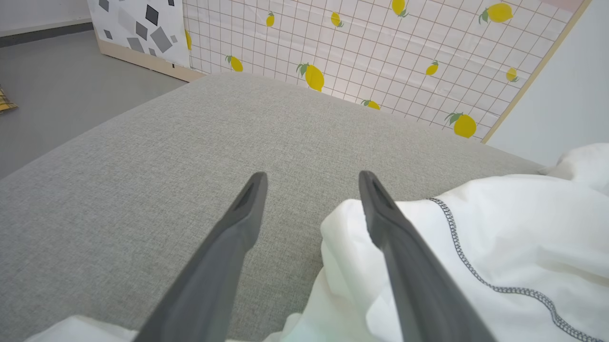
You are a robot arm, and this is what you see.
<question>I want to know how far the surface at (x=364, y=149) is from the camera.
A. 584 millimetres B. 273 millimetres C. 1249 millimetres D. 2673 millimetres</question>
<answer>B. 273 millimetres</answer>
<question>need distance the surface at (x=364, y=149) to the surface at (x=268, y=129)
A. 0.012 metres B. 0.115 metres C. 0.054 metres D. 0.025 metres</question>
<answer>B. 0.115 metres</answer>
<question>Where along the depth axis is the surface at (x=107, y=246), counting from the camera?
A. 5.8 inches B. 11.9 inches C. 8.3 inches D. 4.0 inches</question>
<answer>A. 5.8 inches</answer>
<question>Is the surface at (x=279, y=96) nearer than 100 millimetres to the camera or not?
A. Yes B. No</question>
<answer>B. No</answer>
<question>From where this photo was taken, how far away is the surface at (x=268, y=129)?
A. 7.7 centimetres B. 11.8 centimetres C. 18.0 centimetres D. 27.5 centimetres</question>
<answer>D. 27.5 centimetres</answer>
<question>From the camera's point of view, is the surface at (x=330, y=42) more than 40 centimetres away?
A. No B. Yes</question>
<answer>B. Yes</answer>
